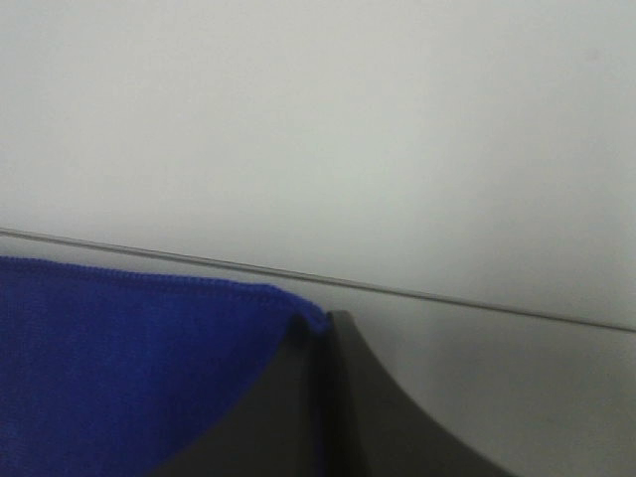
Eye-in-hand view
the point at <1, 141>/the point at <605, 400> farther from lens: The point at <1, 141>.
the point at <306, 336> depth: 0.103 m.
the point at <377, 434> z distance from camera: 0.070 m.
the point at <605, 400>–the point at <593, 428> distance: 0.010 m.
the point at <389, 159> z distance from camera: 0.189 m.
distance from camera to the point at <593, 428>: 0.155 m.
